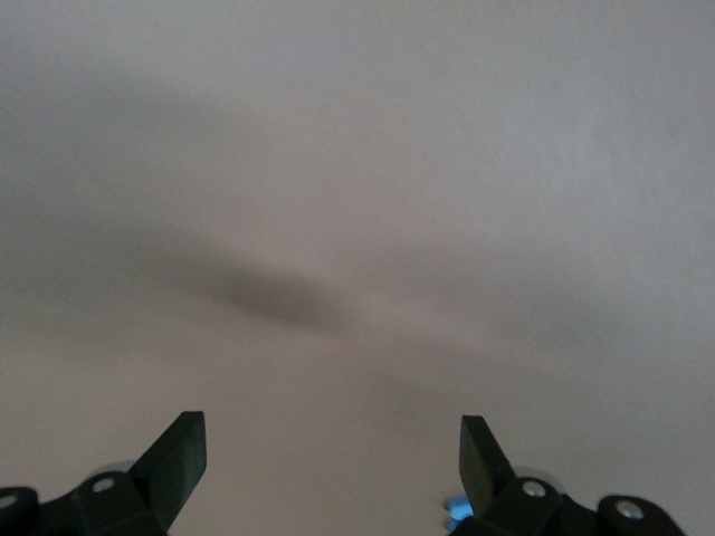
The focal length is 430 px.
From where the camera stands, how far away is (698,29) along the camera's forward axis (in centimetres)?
21.5

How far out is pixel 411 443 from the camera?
0.951ft

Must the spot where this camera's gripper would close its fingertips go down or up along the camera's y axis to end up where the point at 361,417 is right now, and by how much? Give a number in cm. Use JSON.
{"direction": "down", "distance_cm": 3.2}

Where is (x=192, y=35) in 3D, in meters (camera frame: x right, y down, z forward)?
(-0.081, -0.114, 0.206)

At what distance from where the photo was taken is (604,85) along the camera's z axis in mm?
222

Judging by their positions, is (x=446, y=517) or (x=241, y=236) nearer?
(x=241, y=236)

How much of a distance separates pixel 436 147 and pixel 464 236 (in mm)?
51

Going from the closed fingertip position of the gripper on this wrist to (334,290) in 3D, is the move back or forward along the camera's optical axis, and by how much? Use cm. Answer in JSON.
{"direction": "forward", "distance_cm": 8.7}

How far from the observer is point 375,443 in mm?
289

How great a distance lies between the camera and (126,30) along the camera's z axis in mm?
204

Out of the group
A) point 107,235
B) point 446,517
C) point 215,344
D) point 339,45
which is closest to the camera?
point 339,45

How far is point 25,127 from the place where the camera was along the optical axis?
21.6 centimetres

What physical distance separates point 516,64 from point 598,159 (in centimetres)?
6.9

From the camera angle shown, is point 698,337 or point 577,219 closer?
point 577,219

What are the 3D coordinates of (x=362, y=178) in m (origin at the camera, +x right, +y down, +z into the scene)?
(0.001, -0.051, 0.232)

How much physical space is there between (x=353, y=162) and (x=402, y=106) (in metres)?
0.04

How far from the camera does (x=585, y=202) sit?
241mm

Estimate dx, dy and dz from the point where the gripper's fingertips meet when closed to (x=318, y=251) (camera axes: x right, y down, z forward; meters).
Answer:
(-0.013, -0.074, 0.079)

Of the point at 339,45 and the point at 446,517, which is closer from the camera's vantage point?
the point at 339,45

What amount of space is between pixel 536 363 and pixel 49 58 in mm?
314

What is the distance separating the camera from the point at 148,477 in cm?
11.4

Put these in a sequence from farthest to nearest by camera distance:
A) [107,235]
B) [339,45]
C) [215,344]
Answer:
1. [215,344]
2. [107,235]
3. [339,45]

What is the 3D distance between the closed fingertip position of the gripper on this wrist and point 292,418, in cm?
12.4

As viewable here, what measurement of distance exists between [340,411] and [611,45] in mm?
255

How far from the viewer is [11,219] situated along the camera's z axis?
23.0 cm

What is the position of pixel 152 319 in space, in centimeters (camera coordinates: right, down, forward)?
(-12.2, 2.8, 25.3)

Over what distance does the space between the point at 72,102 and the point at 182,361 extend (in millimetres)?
151
